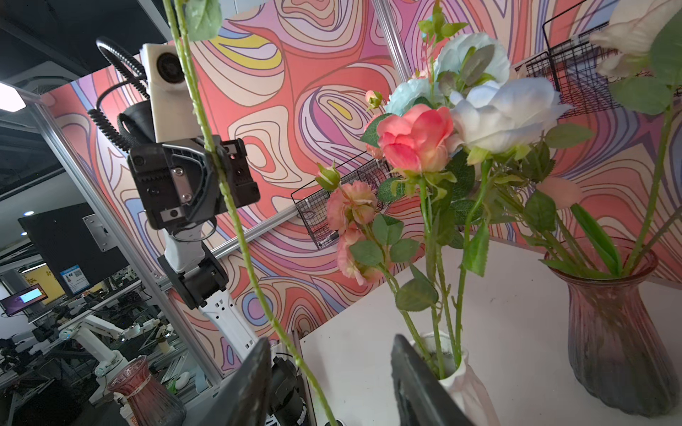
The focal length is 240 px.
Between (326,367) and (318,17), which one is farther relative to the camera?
(318,17)

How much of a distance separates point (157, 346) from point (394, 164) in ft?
4.620

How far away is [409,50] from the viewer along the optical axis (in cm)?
80.2

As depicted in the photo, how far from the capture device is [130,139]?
0.260 metres

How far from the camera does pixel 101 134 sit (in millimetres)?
668

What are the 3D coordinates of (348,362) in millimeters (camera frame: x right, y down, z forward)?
(58, 371, 626)

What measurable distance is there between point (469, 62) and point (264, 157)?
0.638 m

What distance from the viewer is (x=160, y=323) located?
1.128 metres

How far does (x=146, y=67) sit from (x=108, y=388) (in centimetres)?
86.5

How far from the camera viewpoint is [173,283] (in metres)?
0.495

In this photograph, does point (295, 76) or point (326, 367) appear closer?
point (326, 367)

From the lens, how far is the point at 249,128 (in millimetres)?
758

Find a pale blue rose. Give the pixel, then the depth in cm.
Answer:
(499, 64), 24.2 cm

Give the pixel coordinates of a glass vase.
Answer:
(613, 332)

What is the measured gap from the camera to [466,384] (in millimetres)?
250

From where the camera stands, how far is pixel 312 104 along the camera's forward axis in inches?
31.34

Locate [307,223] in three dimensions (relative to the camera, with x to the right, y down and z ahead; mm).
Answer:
(-64, 32, 778)

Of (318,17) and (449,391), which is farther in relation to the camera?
(318,17)

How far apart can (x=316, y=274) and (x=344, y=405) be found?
1.302 feet
